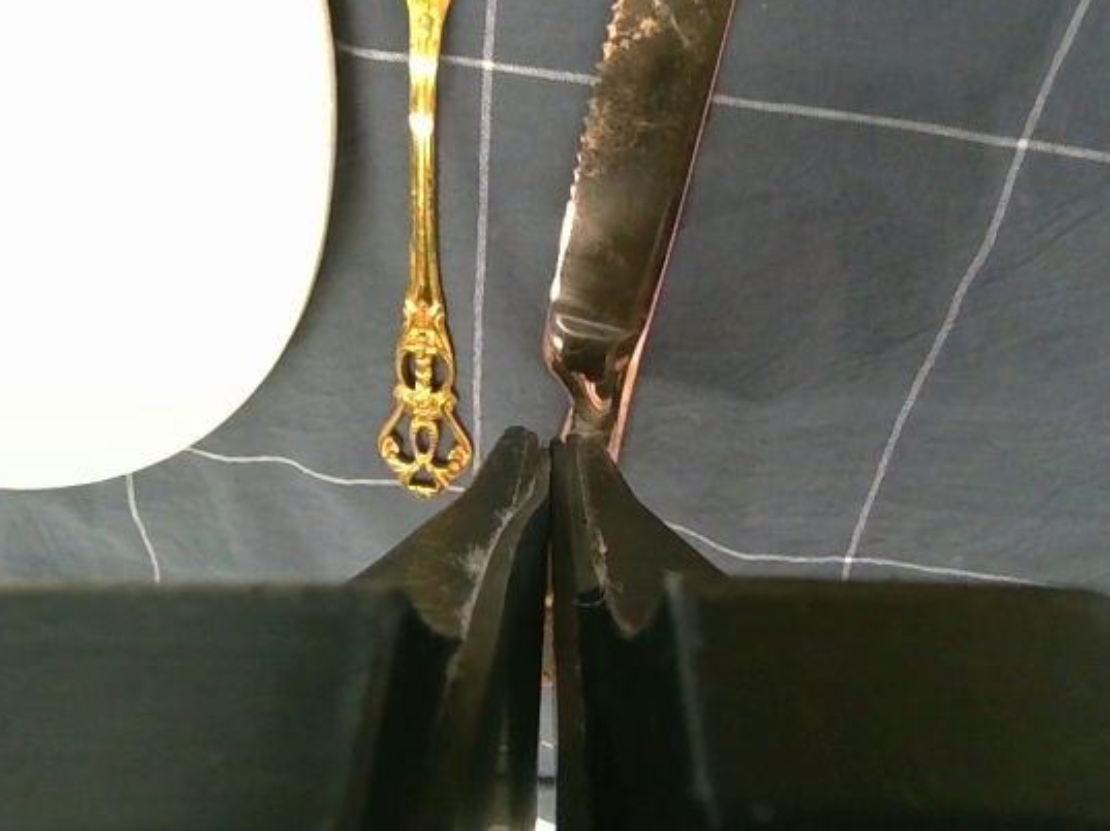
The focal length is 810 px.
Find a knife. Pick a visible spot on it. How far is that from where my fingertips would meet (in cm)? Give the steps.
Where the fingertips would meet: pixel (551, 447), depth ≈ 14.9 cm
Knife: pixel (674, 9), depth ≈ 12.5 cm
Forward = object depth − fingertip depth = 12.5 − 14.9 = -2.4 cm
Right of the fingertips ≈ 1.9 cm
Down from the fingertips ≈ -7.1 cm
Straight-line distance = √(forward² + right² + down²) = √((-2.4)² + 1.9² + (-7.1)²) = 7.7 cm
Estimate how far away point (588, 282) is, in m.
0.152
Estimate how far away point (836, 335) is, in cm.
15.2
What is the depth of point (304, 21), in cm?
12.6
